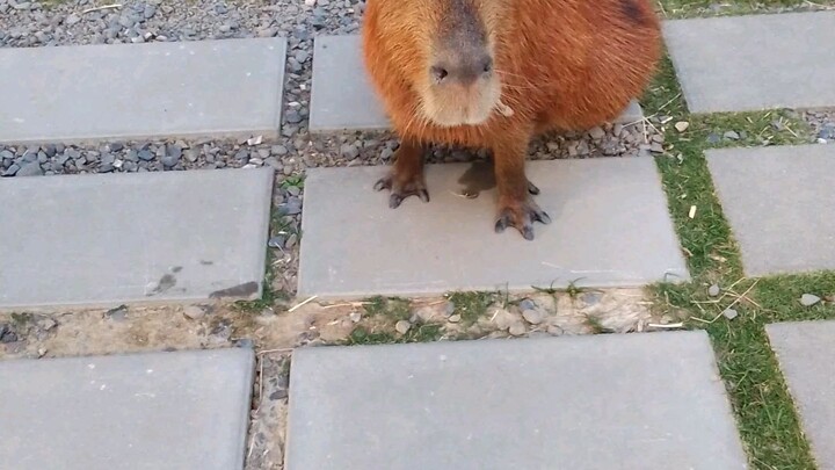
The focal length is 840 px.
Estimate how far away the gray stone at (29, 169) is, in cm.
262.1
